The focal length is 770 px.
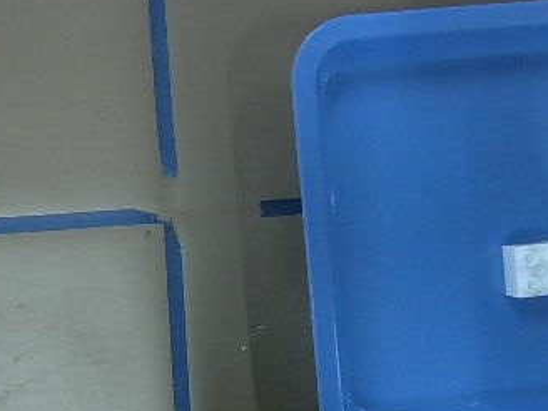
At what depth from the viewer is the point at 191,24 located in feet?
1.601

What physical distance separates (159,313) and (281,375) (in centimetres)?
8.7

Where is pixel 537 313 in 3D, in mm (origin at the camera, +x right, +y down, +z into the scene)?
(169, 70, 508)

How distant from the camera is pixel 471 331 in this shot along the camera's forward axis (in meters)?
0.503

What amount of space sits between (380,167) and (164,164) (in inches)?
5.34

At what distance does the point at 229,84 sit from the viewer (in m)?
0.490

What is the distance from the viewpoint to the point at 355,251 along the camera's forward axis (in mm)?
495

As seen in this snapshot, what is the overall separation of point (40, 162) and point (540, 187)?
31.6 centimetres

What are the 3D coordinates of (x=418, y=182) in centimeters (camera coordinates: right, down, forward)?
(9.1, -1.4, 50.0)

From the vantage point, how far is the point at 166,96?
48.6 centimetres

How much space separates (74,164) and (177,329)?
0.122 m

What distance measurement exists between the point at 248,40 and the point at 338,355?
0.662ft

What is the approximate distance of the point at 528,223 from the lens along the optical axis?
0.508m

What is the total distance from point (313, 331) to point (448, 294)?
0.090 m

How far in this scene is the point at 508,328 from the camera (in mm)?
506

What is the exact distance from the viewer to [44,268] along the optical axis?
47.5 centimetres

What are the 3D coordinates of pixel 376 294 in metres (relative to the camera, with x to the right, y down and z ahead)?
(0.065, 0.057, 0.496)

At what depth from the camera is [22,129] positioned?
475 millimetres
